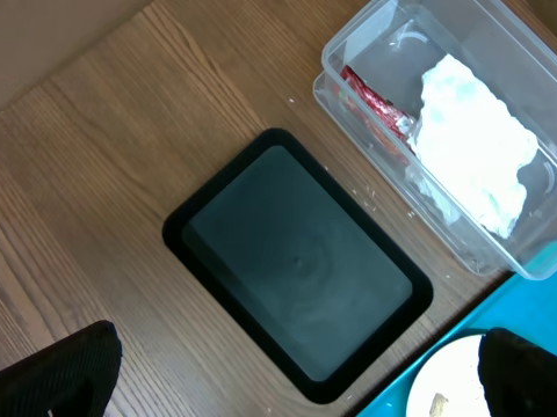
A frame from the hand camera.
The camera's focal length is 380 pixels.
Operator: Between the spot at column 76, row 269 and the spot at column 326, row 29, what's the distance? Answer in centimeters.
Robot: distance from the spot at column 76, row 269 to the spot at column 326, row 29 is roughly 42.9 centimeters
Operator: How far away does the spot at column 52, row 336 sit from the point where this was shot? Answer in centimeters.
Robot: Measured from the camera, the spot at column 52, row 336 is 45.0 centimeters away.
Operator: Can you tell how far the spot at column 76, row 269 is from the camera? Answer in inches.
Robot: The z-distance from the camera to the spot at column 76, row 269 is 18.0 inches.
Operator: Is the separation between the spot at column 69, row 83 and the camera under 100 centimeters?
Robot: Yes.
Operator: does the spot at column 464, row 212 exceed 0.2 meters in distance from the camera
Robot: Yes.
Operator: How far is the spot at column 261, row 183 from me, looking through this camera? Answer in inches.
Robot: In this image, the depth of the spot at column 261, row 183 is roughly 18.2 inches.
